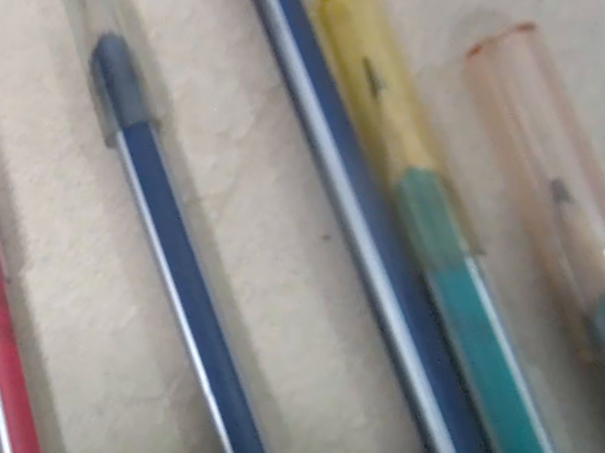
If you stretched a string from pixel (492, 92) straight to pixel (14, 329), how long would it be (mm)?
84 mm.
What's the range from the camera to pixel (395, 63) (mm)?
112 mm.
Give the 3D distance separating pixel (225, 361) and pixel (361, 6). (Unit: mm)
58 mm.
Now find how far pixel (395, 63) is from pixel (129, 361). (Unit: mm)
62 mm.
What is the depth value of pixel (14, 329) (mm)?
97 mm.
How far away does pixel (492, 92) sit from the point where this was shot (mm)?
113 mm.
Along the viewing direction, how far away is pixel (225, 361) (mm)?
99 mm.
